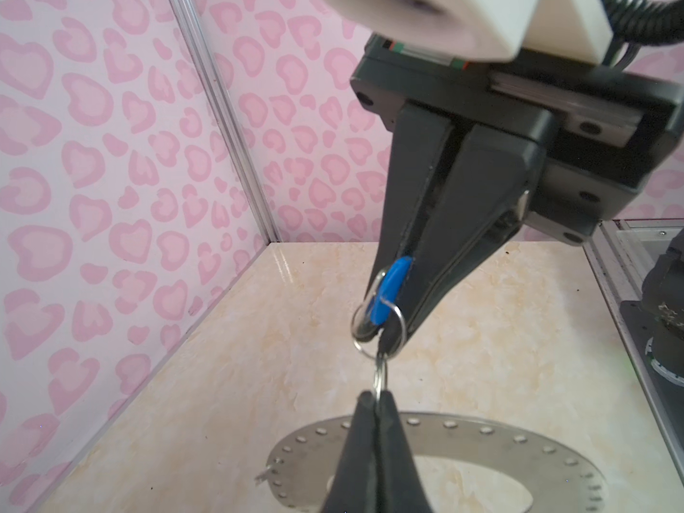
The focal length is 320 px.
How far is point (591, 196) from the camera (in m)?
0.111
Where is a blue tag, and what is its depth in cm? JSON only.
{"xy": [393, 279], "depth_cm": 10.3}
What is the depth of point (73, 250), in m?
0.479
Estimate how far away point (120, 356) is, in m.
0.532
